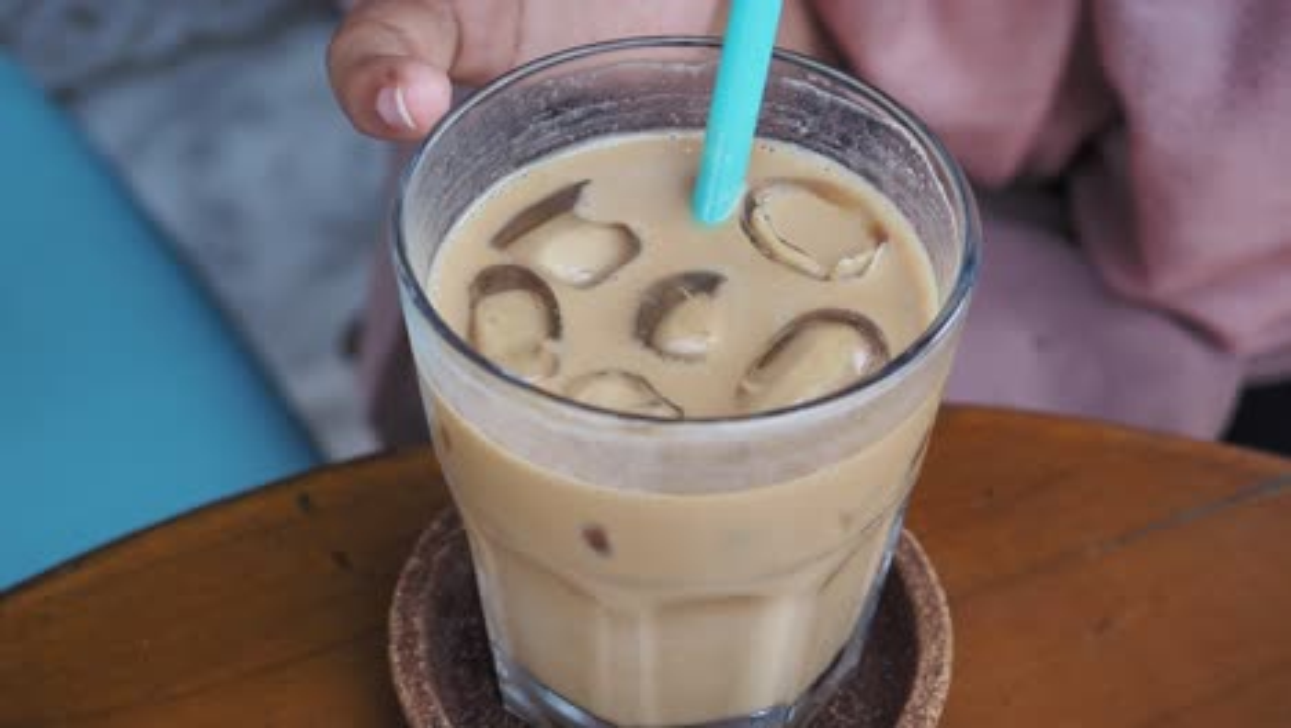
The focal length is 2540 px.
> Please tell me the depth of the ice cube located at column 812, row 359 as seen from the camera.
394 millimetres
